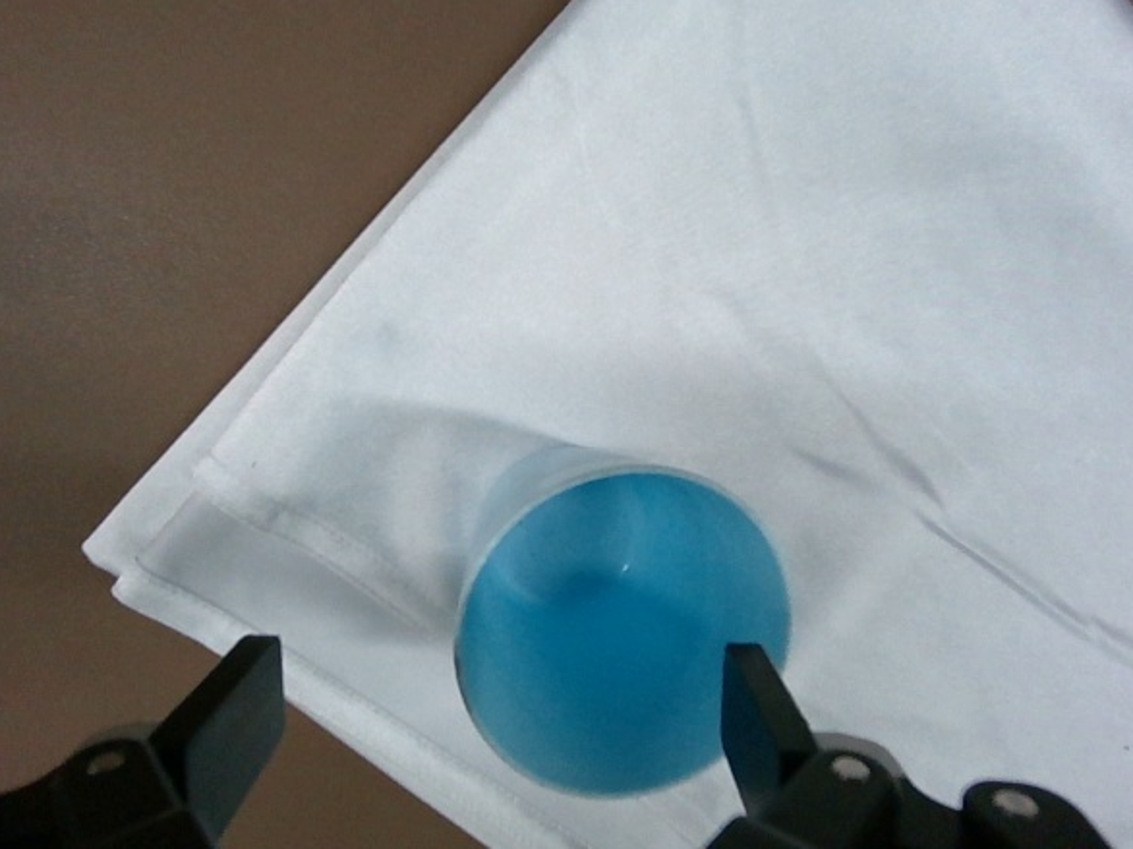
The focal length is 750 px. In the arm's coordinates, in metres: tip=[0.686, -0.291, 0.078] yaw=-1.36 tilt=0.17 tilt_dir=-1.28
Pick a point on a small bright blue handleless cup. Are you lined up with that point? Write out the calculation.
Small bright blue handleless cup: pixel (619, 573)
Spot straight below the gripper: (479, 575)
Gap right in the image ≈ 0.046 m
Gap up in the image ≈ -0.004 m
Image right, in the arm's axes = (cos(yaw), sin(yaw)) = (cos(-1.36), sin(-1.36)) = (0.209, -0.978)
Image up, in the arm's axes = (-sin(yaw), cos(yaw)) = (0.978, 0.209)
Move = gap right * image right + gap up * image up = 0.046 * (0.209, -0.978) + (-0.004) * (0.978, 0.209) = (0.006, -0.046) m
New position = tip + move = (0.686, -0.291) + (0.006, -0.046) = (0.692, -0.337) m
Distance to move = sqrt(0.006^2 + (-0.046)^2) = 0.046 m
Lined up (within 0.02 m)? 0.046 >= 0.02, so no
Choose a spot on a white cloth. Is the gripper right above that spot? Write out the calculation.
White cloth: pixel (797, 229)
Spot straight below the gripper: (479, 575)
Gap right in the image ≈ 0.108 m
Gap up in the image ≈ 0.109 m
Image right, in the arm's axes = (cos(yaw), sin(yaw)) = (cos(-1.36), sin(-1.36)) = (0.209, -0.978)
Image up, in the arm's axes = (-sin(yaw), cos(yaw)) = (0.978, 0.209)
Move = gap right * image right + gap up * image up = 0.108 * (0.209, -0.978) + 0.109 * (0.978, 0.209) = (0.129, -0.083) m
New position = tip + move = (0.686, -0.291) + (0.129, -0.083) = (0.815, -0.374) m
Distance to move = sqrt(0.129^2 + (-0.083)^2) = 0.153 m
Lined up (within 0.02 m)? 0.153 >= 0.02, so no
